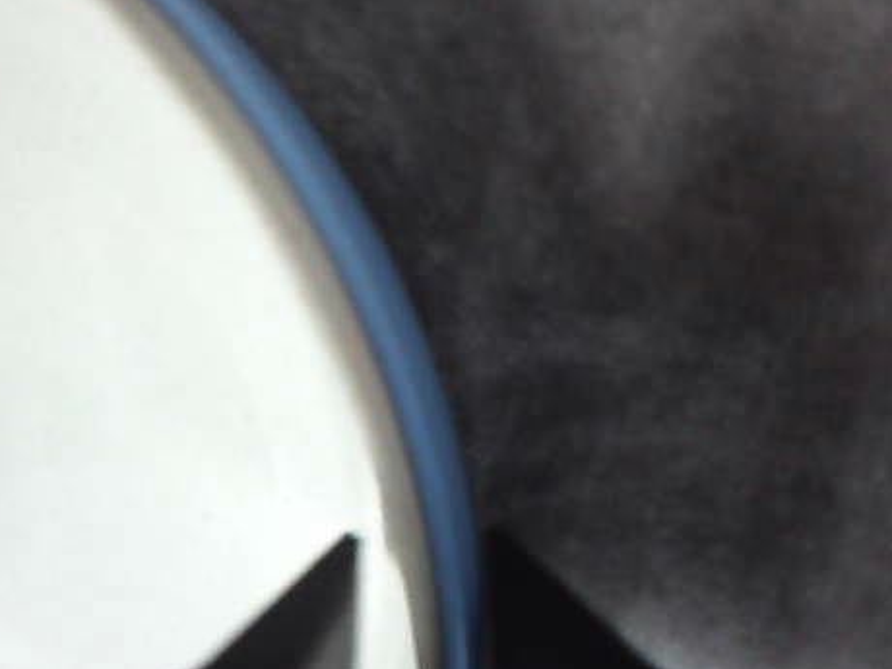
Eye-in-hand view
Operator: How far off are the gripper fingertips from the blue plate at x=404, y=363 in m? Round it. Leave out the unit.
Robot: 0.03
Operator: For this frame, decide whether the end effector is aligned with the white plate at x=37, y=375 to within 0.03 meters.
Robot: no
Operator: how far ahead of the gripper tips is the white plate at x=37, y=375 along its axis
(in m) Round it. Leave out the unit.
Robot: 0.04
